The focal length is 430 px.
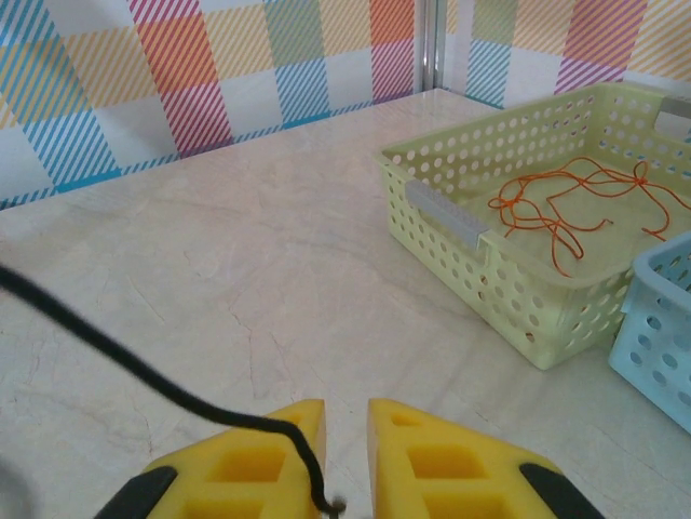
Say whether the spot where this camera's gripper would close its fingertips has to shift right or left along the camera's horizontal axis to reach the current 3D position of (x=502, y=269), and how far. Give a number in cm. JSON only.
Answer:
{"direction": "right", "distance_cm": 9.7}

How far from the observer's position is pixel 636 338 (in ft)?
0.77

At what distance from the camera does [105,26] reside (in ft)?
1.71

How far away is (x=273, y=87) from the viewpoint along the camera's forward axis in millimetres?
659

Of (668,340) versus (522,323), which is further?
(522,323)

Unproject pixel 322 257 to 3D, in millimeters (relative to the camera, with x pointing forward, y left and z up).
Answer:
(384, 16, 3)

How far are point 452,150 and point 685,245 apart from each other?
0.21 meters

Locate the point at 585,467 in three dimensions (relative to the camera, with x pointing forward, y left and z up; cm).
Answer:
(22.2, -12.9, -10.9)

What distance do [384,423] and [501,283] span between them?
0.21 metres

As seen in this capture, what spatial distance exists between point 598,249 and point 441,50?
0.53m

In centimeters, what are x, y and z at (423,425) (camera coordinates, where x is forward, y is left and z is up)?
(7.6, -1.5, -3.0)

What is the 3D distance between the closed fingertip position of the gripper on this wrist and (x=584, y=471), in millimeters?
195

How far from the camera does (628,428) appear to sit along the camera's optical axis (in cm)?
23.6

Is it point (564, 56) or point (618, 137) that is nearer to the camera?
point (618, 137)

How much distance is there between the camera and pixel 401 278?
353mm

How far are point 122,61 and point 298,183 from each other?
0.961 feet

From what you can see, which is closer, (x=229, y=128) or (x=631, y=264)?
(x=631, y=264)

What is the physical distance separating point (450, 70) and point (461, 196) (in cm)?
41.7

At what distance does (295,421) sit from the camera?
80 millimetres

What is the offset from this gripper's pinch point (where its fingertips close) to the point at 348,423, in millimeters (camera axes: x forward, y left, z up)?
(162, -3, -62)

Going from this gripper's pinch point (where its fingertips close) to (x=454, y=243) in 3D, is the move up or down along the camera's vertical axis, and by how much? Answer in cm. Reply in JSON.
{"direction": "up", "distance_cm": 4.7}

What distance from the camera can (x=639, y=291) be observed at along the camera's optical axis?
22.1cm

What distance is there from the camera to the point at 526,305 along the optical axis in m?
0.25

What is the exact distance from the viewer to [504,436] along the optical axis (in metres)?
0.24

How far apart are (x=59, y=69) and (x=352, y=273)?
1.523 feet

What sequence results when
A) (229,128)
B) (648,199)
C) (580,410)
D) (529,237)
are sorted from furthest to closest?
(229,128), (648,199), (529,237), (580,410)

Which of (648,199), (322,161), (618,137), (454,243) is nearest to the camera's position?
(454,243)
